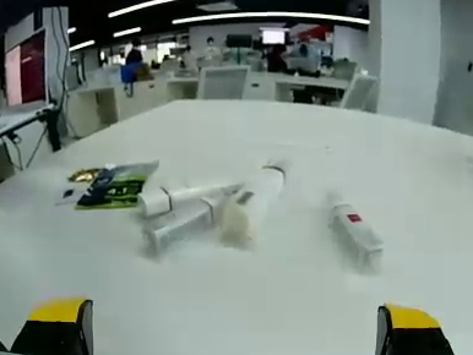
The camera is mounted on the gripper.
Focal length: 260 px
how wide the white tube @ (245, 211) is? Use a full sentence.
The true width of the white tube @ (245, 211) is 0.042 m.
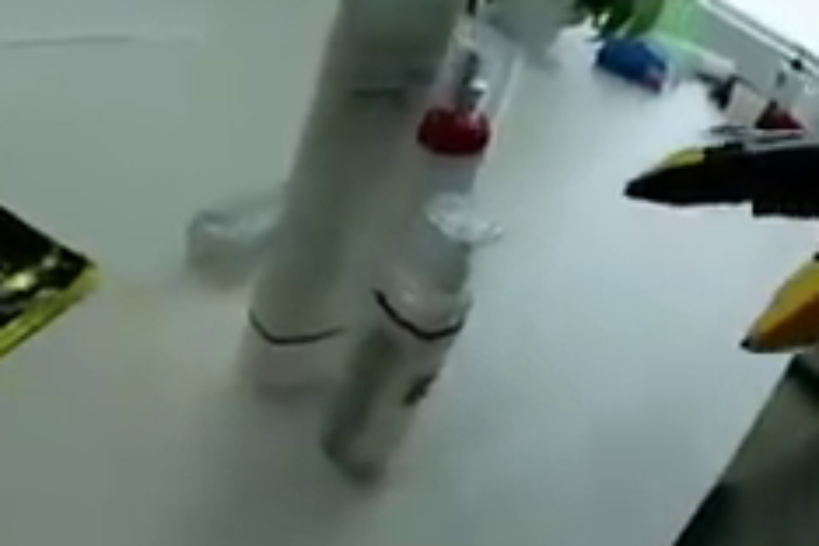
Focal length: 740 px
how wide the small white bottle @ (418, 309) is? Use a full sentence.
The true width of the small white bottle @ (418, 309) is 0.030 m.
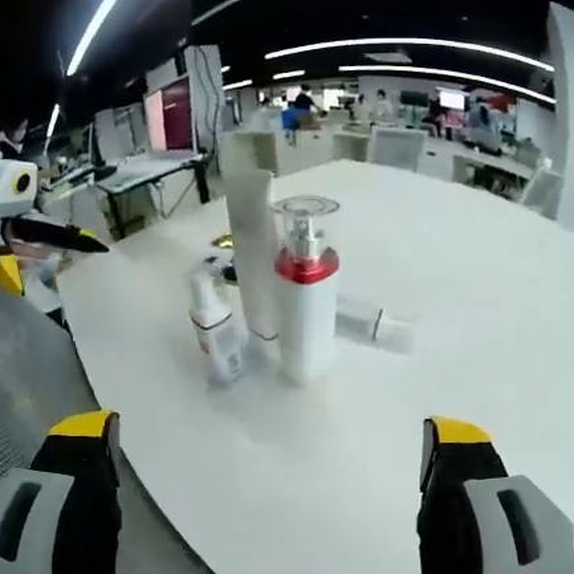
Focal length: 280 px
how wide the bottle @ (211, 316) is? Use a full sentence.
The true width of the bottle @ (211, 316) is 0.032 m.
